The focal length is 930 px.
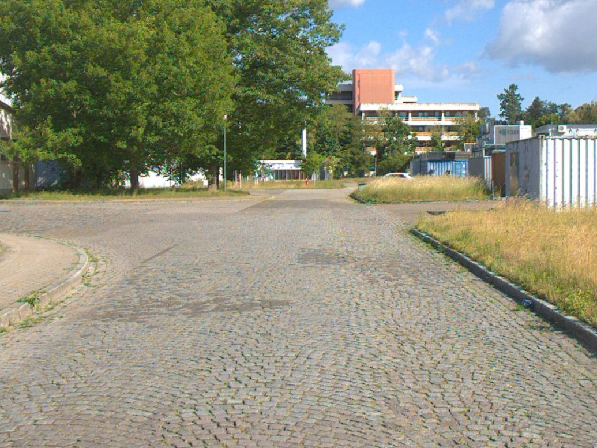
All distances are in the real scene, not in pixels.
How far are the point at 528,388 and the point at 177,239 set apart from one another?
16159mm

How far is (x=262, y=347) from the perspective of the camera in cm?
819

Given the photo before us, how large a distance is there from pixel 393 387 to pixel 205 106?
158ft

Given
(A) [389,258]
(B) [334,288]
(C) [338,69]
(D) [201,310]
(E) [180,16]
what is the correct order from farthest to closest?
1. (C) [338,69]
2. (E) [180,16]
3. (A) [389,258]
4. (B) [334,288]
5. (D) [201,310]

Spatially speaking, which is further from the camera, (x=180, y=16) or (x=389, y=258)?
(x=180, y=16)

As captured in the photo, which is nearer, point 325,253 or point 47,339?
point 47,339

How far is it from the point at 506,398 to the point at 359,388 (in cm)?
106

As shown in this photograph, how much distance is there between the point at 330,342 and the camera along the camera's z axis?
8.52m

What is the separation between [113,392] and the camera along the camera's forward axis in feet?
22.1

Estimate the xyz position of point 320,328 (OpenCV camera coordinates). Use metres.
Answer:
(0.22, 0.98, 9.22)

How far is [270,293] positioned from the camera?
39.1 feet

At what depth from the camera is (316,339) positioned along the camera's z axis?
8.70 metres

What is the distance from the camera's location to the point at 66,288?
13.2 metres

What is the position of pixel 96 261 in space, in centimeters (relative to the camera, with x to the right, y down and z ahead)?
(-379, 67, 1778)

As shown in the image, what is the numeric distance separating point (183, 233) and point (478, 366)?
17.4 m

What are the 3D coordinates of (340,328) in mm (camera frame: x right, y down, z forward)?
(412, 984, 9218)

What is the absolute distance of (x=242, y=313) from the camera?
10283 millimetres

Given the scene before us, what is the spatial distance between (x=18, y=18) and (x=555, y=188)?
1335 inches

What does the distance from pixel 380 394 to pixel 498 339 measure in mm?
2696

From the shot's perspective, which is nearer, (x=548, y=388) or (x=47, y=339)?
(x=548, y=388)

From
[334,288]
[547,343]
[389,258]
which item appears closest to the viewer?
[547,343]

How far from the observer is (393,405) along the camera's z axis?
6.58 m

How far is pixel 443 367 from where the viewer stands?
7.62 meters
